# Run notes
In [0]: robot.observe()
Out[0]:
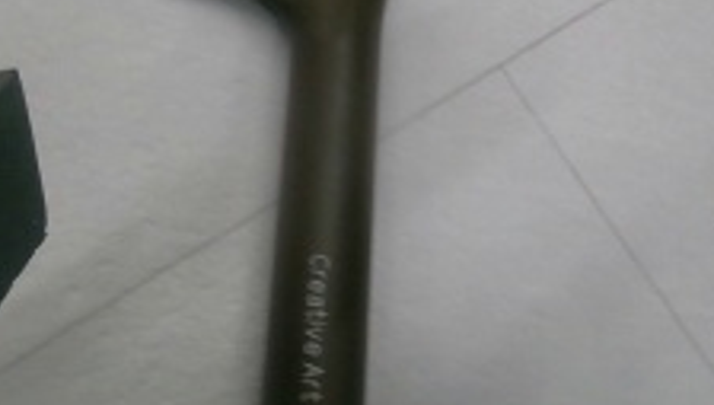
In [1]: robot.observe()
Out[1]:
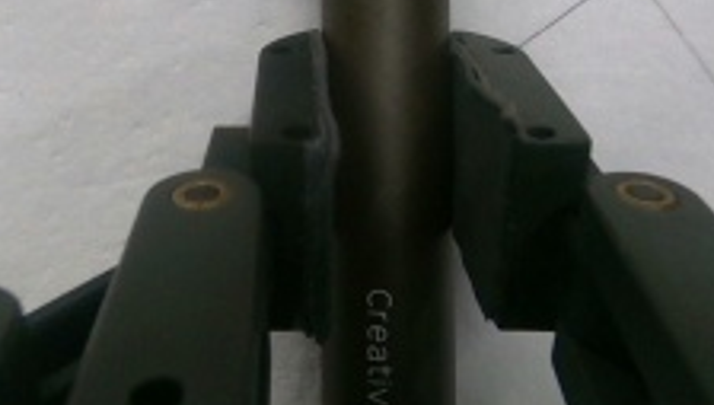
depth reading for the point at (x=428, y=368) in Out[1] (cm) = 8.7
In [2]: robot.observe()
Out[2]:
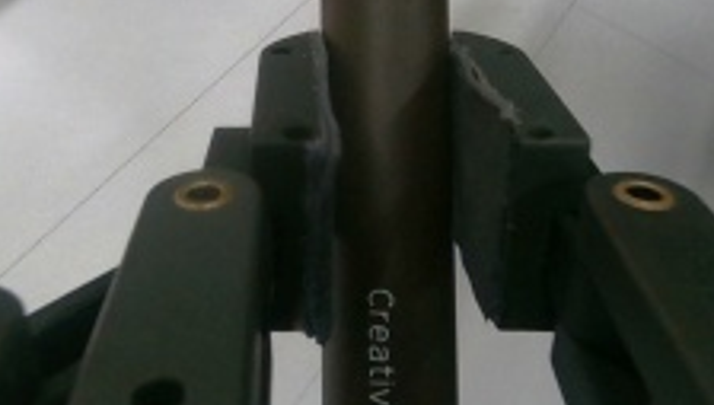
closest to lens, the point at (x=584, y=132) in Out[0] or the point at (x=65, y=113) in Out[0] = point at (x=65, y=113) in Out[0]
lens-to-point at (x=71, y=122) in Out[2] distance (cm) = 23.5
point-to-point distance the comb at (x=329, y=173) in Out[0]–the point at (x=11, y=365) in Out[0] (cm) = 6.9
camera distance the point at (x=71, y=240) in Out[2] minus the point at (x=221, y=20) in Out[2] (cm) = -5.9
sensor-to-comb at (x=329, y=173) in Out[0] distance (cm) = 13.4
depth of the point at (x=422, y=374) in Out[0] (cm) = 14.2
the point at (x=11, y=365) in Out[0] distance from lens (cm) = 12.7
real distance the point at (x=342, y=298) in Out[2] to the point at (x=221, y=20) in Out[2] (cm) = 20.5
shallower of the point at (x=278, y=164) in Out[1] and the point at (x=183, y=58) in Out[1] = point at (x=278, y=164) in Out[1]
